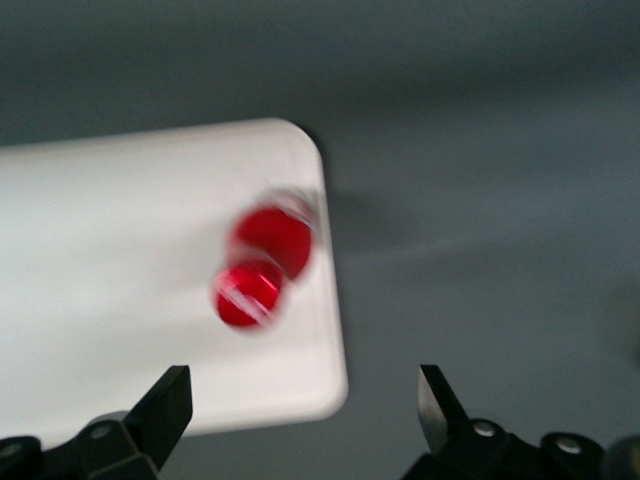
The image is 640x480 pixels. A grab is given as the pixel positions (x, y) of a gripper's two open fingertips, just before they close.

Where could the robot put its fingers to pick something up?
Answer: [[204, 260], [304, 291]]

